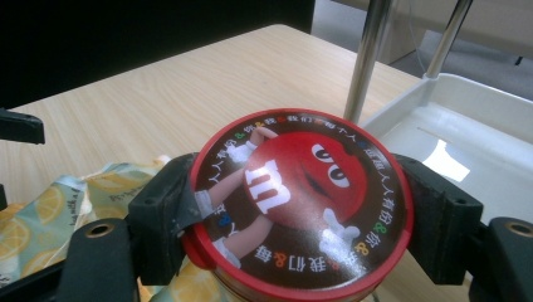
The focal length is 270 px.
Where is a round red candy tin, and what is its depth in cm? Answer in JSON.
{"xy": [301, 235], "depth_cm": 7.0}
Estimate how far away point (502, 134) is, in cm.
29.8
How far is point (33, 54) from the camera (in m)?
0.645
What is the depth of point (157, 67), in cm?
48.2
